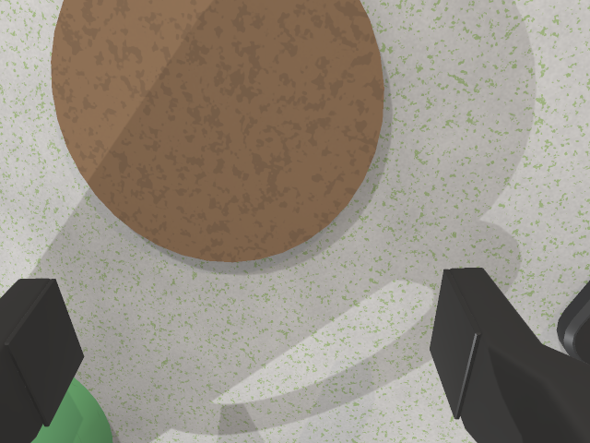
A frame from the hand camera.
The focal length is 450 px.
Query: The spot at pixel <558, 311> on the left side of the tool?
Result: No
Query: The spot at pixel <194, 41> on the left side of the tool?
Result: Yes
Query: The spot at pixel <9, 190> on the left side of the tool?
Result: Yes
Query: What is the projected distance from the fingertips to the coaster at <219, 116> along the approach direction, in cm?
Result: Around 3.9 cm to go.
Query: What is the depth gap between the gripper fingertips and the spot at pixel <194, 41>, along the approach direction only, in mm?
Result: 44 mm or so.
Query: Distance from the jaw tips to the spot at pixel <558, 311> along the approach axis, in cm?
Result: The spot at pixel <558, 311>: 1.8 cm.
